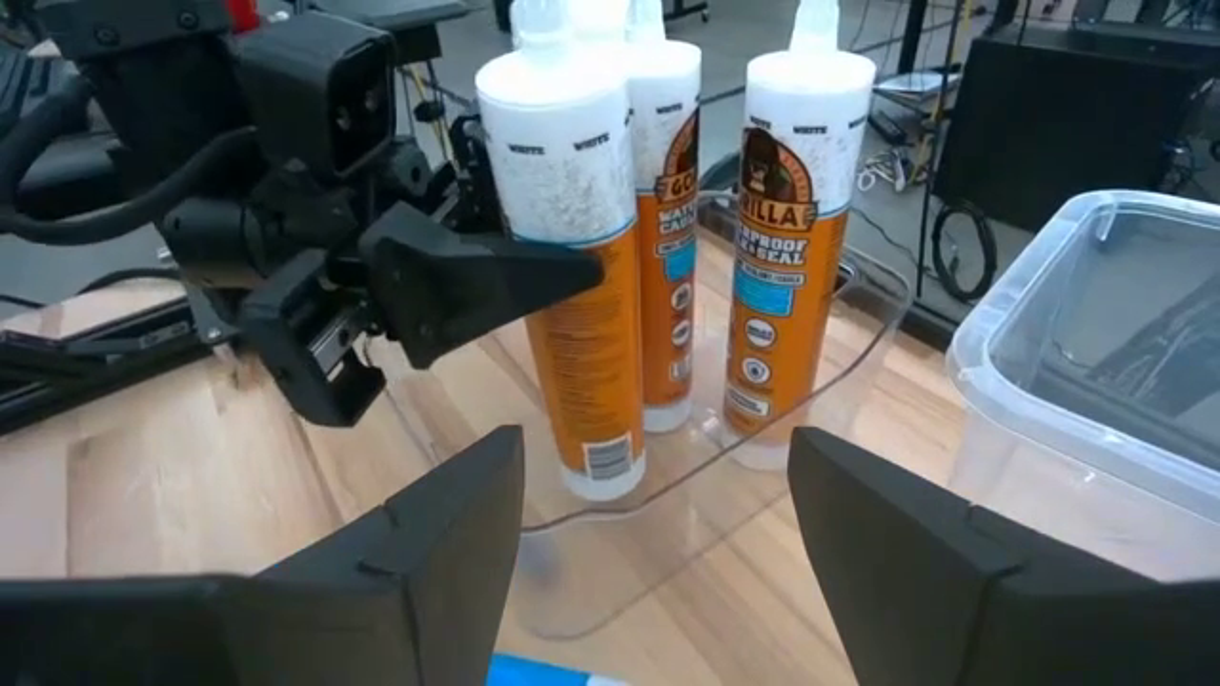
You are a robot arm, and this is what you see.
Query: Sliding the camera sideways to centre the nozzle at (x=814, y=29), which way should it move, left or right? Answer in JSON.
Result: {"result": "right"}
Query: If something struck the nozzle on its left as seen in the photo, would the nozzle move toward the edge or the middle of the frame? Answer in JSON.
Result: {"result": "the edge"}
